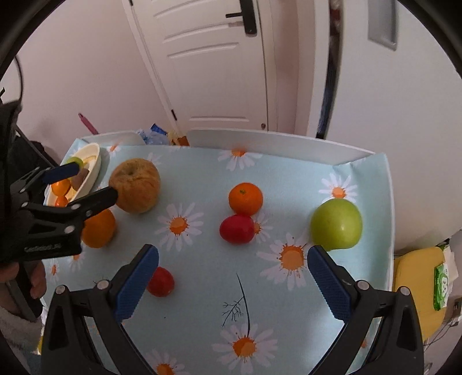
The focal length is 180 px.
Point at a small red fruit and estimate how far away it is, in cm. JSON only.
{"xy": [161, 285], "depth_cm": 14.4}
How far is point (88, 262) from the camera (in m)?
0.19
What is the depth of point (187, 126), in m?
1.38
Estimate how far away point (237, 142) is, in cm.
23.4
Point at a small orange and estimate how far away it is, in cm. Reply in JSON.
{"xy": [246, 197], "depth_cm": 17.6}
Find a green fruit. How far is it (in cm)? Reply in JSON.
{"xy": [335, 221], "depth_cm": 13.0}
